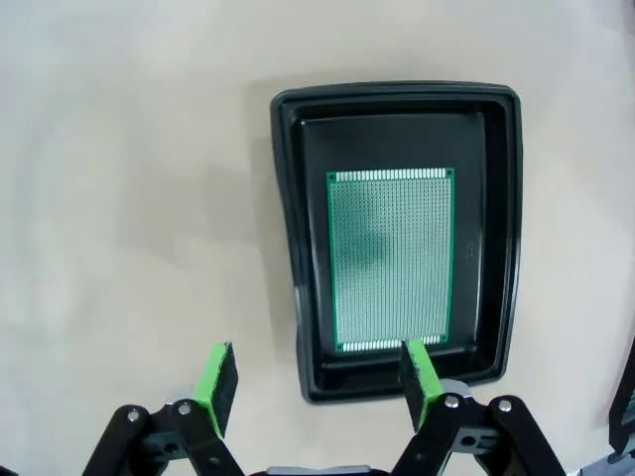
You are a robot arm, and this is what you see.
> Along the viewing direction, how far away is the point at (409, 217)?
around 0.217m
> Hey, which is nearer the camera, the point at (185, 330) or the point at (144, 70)?
the point at (144, 70)
> distance from camera to the point at (260, 350)?
around 0.241m
